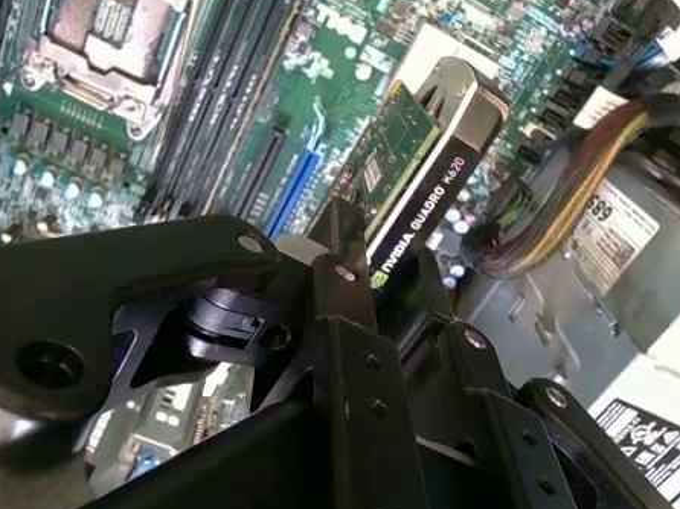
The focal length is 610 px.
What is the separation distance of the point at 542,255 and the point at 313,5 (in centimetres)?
16.3

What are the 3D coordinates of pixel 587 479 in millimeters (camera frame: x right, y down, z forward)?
(43, 39, 101)

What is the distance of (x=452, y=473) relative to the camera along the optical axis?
0.085m

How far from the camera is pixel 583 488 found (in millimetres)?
101

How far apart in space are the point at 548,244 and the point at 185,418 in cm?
19.6

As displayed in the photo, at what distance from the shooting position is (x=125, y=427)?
0.291 metres

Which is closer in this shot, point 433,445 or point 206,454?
point 206,454

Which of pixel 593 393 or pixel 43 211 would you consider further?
pixel 43 211

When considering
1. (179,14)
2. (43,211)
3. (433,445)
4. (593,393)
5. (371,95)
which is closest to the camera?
(433,445)

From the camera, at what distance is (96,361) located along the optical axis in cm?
6.9

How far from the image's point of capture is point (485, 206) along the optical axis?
1.116 ft

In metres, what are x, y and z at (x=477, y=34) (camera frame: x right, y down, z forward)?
(0.069, -0.111, 0.305)

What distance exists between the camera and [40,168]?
0.333 metres

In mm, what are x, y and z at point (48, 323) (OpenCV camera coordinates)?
(-34, 8, 70)

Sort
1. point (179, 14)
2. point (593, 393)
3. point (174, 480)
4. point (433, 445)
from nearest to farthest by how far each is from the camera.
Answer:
point (174, 480)
point (433, 445)
point (593, 393)
point (179, 14)

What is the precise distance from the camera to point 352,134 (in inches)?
12.88

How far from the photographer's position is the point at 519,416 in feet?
0.308

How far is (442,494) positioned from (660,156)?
29.5cm

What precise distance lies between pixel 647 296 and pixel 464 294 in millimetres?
138

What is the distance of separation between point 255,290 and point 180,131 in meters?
0.239

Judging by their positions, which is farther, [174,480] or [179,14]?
[179,14]

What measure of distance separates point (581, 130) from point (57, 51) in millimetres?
257

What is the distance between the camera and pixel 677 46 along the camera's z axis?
10.01 inches
